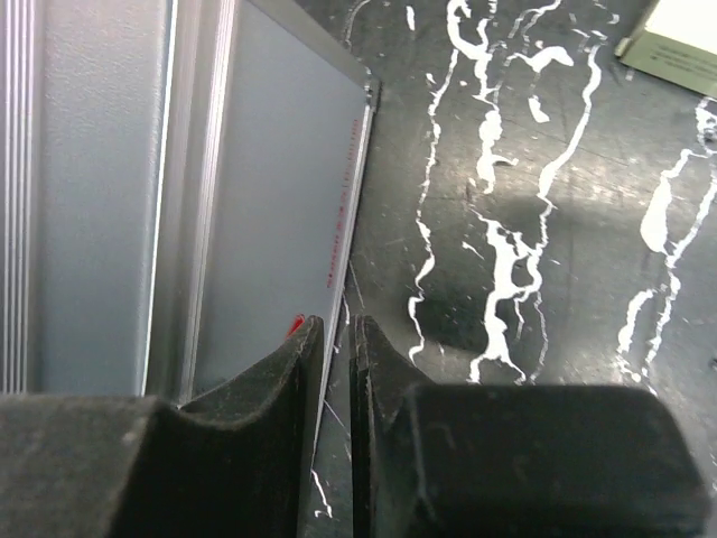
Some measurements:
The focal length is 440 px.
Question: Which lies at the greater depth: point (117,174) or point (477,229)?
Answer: point (477,229)

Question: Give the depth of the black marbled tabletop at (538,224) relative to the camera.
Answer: 0.186 meters

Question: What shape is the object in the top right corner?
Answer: Boxy, with straight edges

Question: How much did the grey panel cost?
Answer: Can't tell from the photo

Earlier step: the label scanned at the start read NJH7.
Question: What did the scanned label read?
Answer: NJH7

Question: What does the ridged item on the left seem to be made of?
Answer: It seems to be made of metal or smooth plastic.

